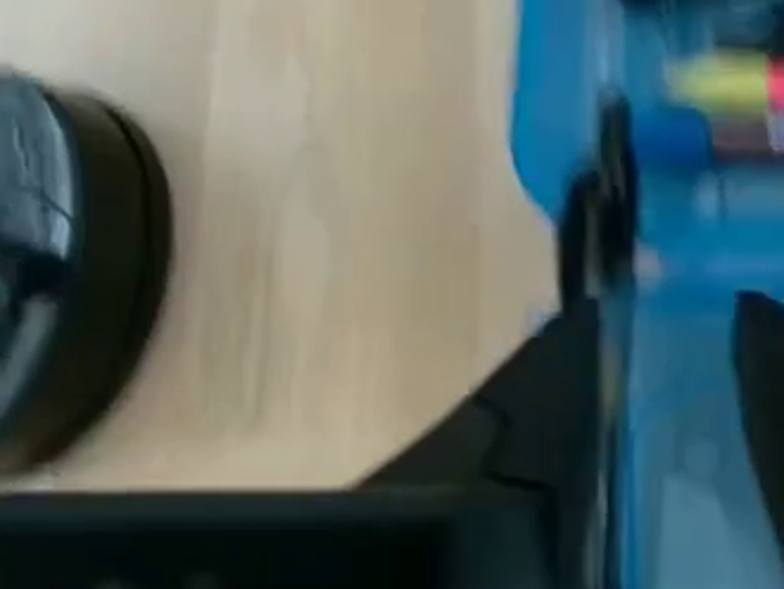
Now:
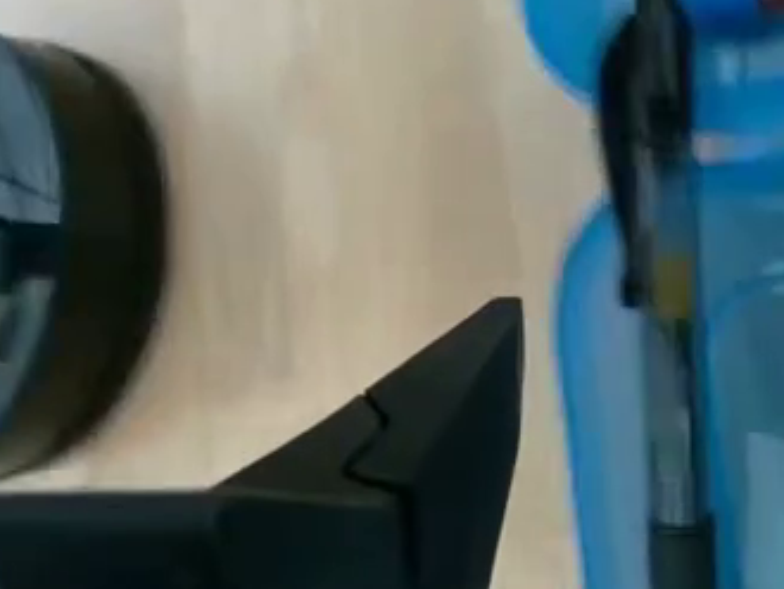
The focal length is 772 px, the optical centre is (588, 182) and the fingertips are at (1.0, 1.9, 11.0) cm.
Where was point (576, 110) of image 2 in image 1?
[543, 227]
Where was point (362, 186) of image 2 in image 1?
[350, 261]
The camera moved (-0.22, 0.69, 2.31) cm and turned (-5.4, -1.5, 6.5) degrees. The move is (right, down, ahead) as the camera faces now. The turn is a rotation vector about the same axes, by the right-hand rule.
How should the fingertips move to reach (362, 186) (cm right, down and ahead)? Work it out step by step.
Match in image 1: (350, 261)
Lens distortion: small
With the camera's turn undone = (350, 261) rotated by (5.4, 1.5, -6.5) degrees = (380, 213)
Disparity in y = 213 - 186 = 27 px
Pixels from centre = 213 - 182 = 31 px
Depth = (focal length * move down - pixels from centre * move ahead) / disparity = (772 * 0.69 - 31 * 2.31) / 27 = (532.68 - 71.61) / 27 = 461.07 / 27 = 17.1 cm
Right of the camera = (x - centre x) * depth / focal length = (362 - 588) * 17.1 / 772 = -5.0 cm
Down from the camera = (y - centre y) * depth / focal length = (186 - 182) * 17.1 / 772 = 0.1 cm
From the fingertips = (right, down, depth) - fingertips = (-5.0, 0.1, 17.1) - (1.0, 1.9, 11.0) = (-6.0, -1.8, 6.1) cm
Between the fingers? no
